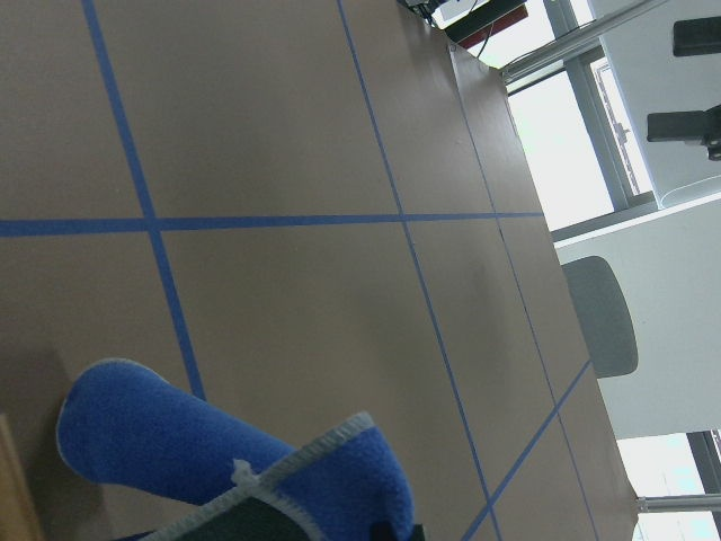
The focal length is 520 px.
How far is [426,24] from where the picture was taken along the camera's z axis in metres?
1.031

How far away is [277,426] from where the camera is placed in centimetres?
42.9

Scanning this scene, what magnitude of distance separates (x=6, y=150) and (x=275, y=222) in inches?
8.96

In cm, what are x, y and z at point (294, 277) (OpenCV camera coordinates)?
(-6.3, 0.4, 49.8)

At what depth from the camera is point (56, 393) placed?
0.300 metres

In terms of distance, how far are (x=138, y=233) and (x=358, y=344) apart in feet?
0.855

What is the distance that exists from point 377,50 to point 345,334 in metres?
0.489

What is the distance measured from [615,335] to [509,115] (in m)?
0.946

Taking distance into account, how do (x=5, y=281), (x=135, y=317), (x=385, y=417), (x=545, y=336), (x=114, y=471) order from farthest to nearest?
(x=545, y=336), (x=385, y=417), (x=135, y=317), (x=5, y=281), (x=114, y=471)

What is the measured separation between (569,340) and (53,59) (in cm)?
118.3

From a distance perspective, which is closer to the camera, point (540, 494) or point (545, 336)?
point (540, 494)

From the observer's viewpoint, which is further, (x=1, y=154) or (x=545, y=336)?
(x=545, y=336)

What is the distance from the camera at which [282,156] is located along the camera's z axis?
1.758 feet

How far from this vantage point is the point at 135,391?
10.52 inches

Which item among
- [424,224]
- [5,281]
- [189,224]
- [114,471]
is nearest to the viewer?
[114,471]

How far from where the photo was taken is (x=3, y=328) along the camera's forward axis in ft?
0.942

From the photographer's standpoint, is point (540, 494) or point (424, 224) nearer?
point (424, 224)

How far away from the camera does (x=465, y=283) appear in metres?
0.836

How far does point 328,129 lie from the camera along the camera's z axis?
62.2 cm

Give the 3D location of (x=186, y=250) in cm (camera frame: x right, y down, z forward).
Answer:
(-13.4, -1.8, 40.3)

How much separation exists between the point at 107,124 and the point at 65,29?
72 millimetres

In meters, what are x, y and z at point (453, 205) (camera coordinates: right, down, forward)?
(0.156, -0.114, 0.883)

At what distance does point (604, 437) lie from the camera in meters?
1.268
